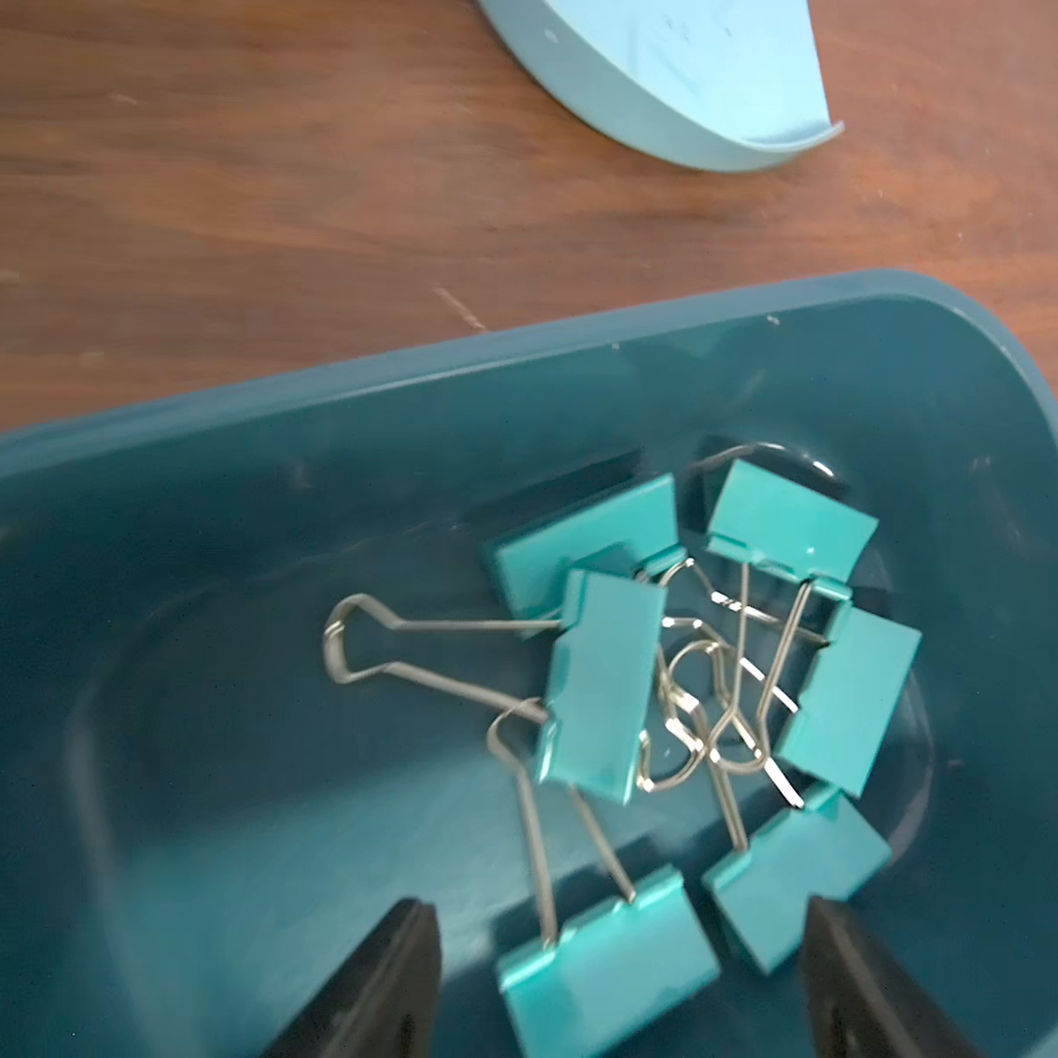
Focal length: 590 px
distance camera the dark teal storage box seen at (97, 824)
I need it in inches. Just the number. 4.7
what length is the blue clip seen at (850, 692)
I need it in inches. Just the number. 1.9
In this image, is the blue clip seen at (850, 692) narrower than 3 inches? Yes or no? yes
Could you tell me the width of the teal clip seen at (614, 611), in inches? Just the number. 1.0
